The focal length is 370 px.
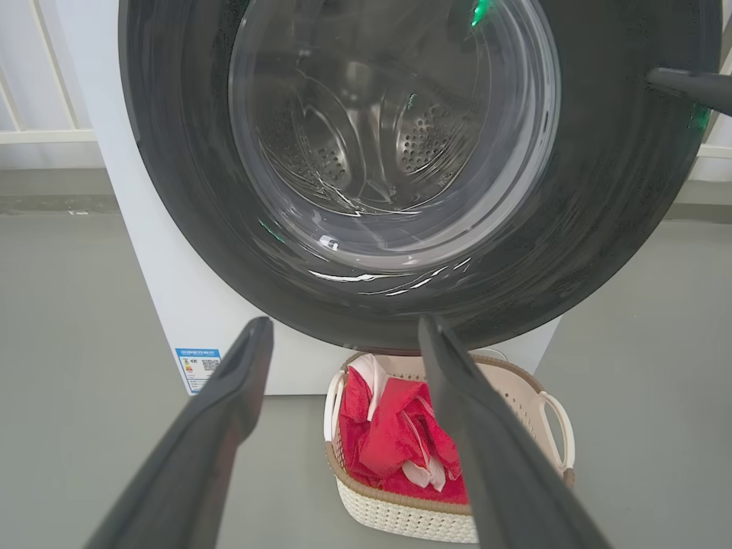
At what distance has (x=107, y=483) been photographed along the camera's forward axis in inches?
17.79

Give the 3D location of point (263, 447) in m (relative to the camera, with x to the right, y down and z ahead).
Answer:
(-0.154, 0.260, 0.535)

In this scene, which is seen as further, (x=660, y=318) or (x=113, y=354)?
(x=660, y=318)

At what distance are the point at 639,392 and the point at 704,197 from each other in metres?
0.954

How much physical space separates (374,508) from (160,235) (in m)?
0.417

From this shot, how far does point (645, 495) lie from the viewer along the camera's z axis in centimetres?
55.9

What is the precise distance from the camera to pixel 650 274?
1.156 metres

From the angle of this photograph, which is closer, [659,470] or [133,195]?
[133,195]

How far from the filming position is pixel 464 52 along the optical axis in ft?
1.240

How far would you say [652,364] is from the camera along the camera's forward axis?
2.675 feet

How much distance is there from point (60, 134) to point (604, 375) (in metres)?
1.547

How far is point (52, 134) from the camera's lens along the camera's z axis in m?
1.032

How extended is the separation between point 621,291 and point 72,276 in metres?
1.400

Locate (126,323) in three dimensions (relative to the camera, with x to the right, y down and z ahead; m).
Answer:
(-0.468, 0.097, 0.692)

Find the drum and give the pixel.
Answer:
[345, 151]

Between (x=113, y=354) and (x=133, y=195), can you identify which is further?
(x=113, y=354)

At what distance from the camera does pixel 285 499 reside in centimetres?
47.9

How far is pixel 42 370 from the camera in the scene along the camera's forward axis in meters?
0.580
